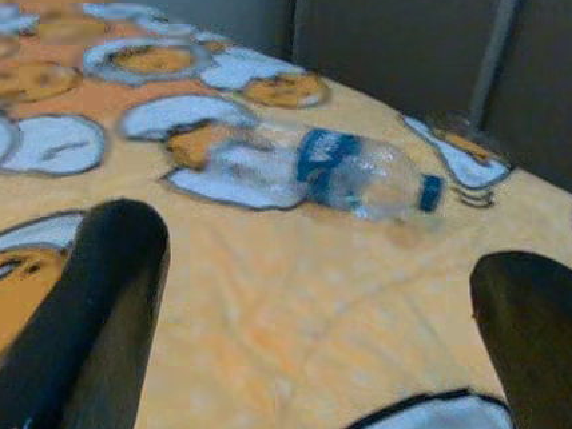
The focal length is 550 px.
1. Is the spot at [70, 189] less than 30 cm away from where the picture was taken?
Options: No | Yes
No
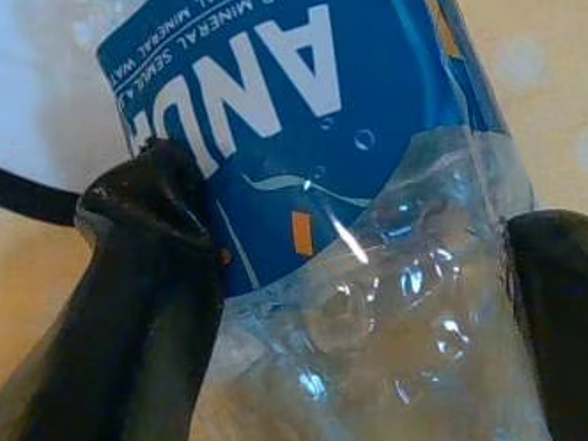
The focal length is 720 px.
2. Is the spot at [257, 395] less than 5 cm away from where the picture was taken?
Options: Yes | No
No
